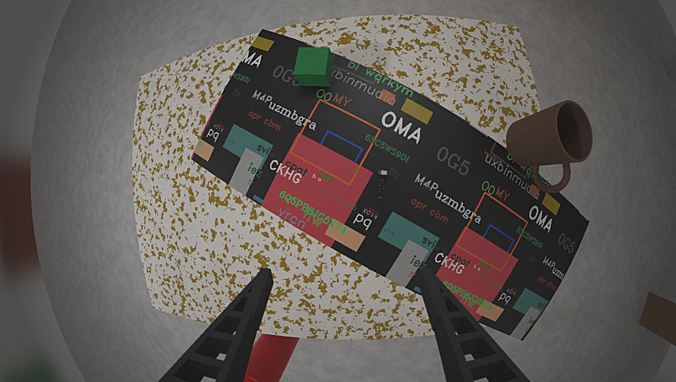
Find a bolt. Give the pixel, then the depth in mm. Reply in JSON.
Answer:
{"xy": [382, 182], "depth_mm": 315}

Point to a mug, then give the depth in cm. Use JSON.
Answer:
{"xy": [544, 142], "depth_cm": 21.1}

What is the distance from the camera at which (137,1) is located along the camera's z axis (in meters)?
1.106

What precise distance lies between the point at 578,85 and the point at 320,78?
1.457m

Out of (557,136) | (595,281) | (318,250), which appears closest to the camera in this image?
(557,136)

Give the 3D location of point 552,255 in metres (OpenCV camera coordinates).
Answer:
(0.357, 0.108, 0.292)

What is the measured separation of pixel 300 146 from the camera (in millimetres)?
335

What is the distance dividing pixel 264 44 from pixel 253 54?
0.075 feet

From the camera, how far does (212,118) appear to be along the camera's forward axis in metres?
0.351

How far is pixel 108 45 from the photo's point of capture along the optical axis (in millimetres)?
1148

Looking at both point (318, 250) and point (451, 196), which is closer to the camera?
point (451, 196)

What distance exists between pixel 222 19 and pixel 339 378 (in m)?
1.965

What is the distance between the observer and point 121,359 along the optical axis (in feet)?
4.120

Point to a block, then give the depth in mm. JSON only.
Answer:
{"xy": [314, 66], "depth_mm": 287}

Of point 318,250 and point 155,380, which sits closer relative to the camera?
point 318,250

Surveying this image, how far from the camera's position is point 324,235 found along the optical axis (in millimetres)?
335

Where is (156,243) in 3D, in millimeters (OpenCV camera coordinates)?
(-346, 100, 377)

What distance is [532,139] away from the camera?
234mm

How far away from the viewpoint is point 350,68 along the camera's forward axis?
323 millimetres

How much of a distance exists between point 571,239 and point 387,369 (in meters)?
1.046
